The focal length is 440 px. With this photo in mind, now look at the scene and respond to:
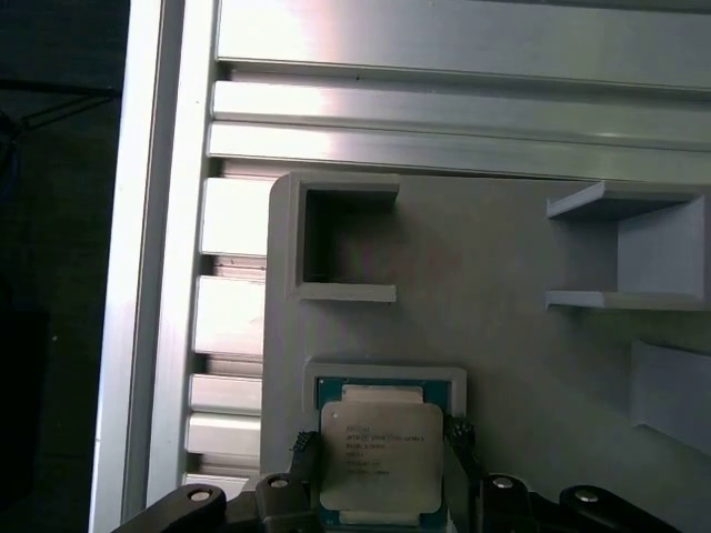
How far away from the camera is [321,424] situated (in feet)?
0.505

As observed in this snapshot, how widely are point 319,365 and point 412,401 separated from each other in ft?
0.115

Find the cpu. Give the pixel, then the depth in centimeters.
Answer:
(379, 439), 15.1 centimeters

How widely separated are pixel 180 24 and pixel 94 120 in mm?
1037

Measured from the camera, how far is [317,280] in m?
0.156

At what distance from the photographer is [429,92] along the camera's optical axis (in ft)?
0.592

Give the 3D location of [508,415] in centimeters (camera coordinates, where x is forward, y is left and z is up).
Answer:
(16.7, -5.9, -5.5)

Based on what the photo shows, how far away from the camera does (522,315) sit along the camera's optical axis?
16.8cm

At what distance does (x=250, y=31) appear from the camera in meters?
0.180

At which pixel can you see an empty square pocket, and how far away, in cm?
(339, 239), 17.1 cm

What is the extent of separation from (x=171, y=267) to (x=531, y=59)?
0.168m

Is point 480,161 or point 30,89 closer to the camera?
point 480,161

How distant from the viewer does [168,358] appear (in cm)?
17.7

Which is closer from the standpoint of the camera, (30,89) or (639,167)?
(639,167)

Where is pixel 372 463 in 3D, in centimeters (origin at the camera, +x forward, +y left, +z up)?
(15.1, -0.6, -6.6)

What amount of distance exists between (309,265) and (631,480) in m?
0.147

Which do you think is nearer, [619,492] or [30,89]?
[619,492]

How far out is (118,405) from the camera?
17.6 cm

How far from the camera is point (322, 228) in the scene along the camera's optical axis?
0.545ft
